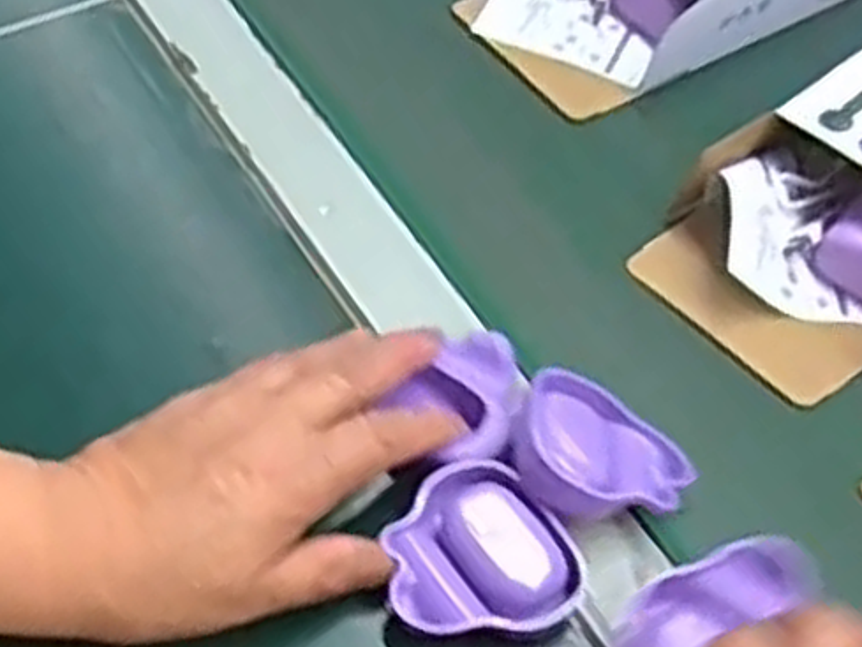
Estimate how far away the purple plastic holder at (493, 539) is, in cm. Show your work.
Edge pixels: (383, 549), (576, 551)
True size: about 6.4 cm
Apparent size = sqrt((576 - 383)^2 + (551 - 549)^2) = 193 px
Focal length: about 1250 px
Distance = focal length * true size / apparent size = 1250 * 6.4 / 193 = 41.5 cm
